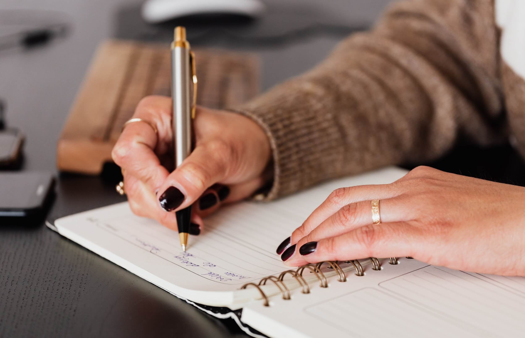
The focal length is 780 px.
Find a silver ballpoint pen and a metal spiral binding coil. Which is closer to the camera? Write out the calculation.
Silver ballpoint pen: pixel (182, 112), depth ≈ 47.7 cm
Metal spiral binding coil: pixel (318, 275), depth ≈ 40.6 cm
Compare the depths: 40.6 < 47.7
Closer to the camera: metal spiral binding coil
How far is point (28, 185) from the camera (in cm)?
52.1
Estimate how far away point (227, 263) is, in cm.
43.3
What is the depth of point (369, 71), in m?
0.62
